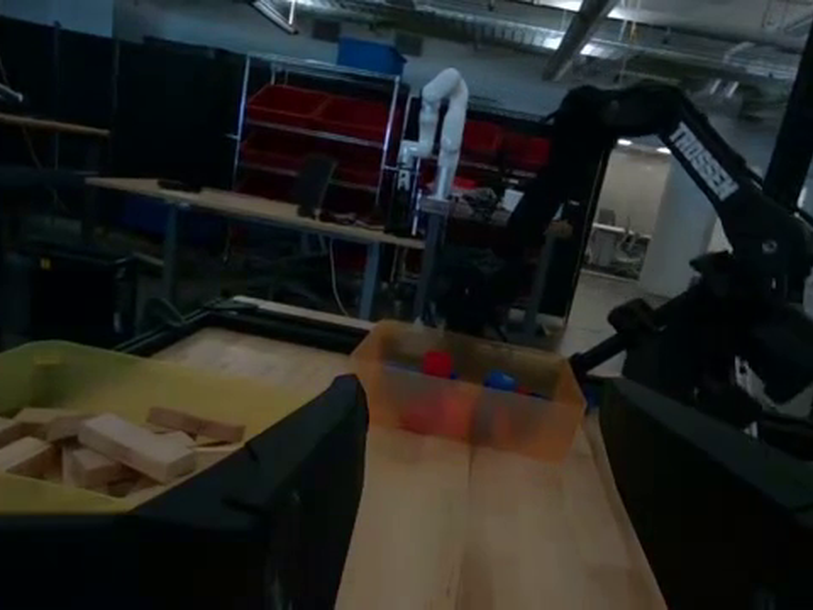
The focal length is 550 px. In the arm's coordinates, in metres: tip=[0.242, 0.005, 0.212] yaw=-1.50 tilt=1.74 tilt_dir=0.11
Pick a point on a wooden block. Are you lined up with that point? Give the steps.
Wooden block: at (116, 438)
Where the gripper would land if lowered vertically: below the picture
Gap right in the picture: about -0.203 m
Gap up in the picture: about 0.238 m
Picture right, in the arm's axes = (cos(yaw), sin(yaw)) = (cos(-1.50), sin(-1.50)) = (0.071, -0.997)
Picture up, in the arm's axes = (-sin(yaw), cos(yaw)) = (0.997, 0.071)
Move = gap right * picture right + gap up * picture up = -0.203 * (0.071, -0.997) + 0.238 * (0.997, 0.071) = (0.223, 0.219) m
New position = tip + move = (0.242, 0.005) + (0.223, 0.219) = (0.465, 0.224) m
Length of the move = sqrt(0.223^2 + 0.219^2) = 0.313 m
Lined up (within 0.02 m)? 0.313 >= 0.02, so no
